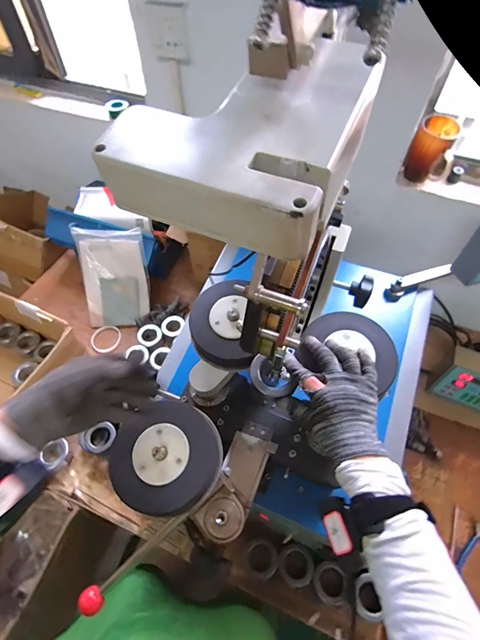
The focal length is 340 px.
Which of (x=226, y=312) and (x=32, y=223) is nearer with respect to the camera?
(x=226, y=312)

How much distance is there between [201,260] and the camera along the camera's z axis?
41.31 inches

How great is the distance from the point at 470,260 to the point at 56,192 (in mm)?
1728

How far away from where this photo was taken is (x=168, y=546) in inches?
27.48

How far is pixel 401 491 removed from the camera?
0.35 metres

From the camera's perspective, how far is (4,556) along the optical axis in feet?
3.15

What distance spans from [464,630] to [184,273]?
103.5 centimetres

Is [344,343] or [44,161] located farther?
[44,161]

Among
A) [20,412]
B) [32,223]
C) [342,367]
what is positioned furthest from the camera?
[32,223]

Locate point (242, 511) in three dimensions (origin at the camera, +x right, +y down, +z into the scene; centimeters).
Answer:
(0.3, 27.4, 48.8)

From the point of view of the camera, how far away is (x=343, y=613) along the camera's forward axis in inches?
25.04

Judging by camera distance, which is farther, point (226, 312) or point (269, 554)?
point (269, 554)

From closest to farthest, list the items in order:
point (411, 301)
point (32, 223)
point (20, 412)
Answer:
point (20, 412) → point (411, 301) → point (32, 223)

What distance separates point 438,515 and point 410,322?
0.42 metres

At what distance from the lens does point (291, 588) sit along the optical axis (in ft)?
2.15

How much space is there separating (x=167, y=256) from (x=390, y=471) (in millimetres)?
955

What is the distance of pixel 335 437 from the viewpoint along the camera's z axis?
390 mm

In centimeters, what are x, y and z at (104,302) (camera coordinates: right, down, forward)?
(-39.7, -5.1, 100.1)

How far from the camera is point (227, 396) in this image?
0.61 m

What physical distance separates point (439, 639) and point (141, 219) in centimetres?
99.0

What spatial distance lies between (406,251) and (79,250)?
0.89 m

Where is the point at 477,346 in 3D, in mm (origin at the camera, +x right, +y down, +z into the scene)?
(634, 71, 914)

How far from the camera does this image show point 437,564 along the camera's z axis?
290 millimetres
